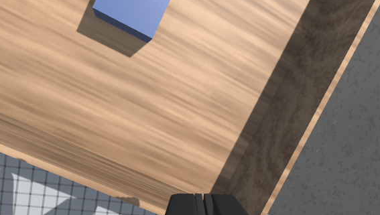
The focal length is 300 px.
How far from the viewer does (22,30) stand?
16.8 centimetres

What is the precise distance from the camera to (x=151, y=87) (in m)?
0.189

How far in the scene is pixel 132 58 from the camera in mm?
184

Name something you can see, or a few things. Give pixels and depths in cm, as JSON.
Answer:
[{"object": "bin", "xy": [122, 91], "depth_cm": 18.5}]

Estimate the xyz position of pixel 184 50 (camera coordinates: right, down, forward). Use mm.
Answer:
(-3, -35, 191)

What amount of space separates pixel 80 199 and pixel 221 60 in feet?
0.424

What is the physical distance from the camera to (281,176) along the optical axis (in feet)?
0.534

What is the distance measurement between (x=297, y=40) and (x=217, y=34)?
5.7cm

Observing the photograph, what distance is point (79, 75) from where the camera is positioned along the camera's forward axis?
178mm

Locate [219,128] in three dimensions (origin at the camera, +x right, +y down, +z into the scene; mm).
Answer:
(20, 14, 203)

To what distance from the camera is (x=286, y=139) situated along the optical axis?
17.4 centimetres

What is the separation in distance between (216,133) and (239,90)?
0.032 m

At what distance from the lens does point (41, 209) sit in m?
0.183

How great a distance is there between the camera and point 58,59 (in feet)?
0.570
